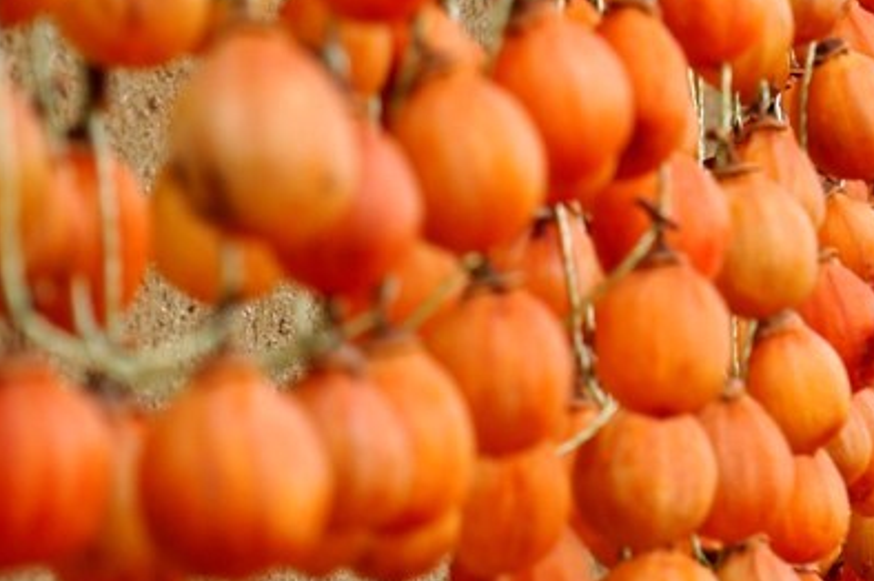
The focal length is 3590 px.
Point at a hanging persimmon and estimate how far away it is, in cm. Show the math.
Location: (234, 475)
Endpoints: (220, 355), (247, 577)
Apparent size = √((247 - 220)² + (577 - 355)²) = 224 px
Real size ≈ 7.7 cm
Distance from the camera = focal length · real size / apparent size = 3590 · 7.7 / 224 = 123.4 cm
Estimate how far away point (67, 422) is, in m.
1.233
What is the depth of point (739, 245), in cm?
132.9
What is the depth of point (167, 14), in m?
1.243
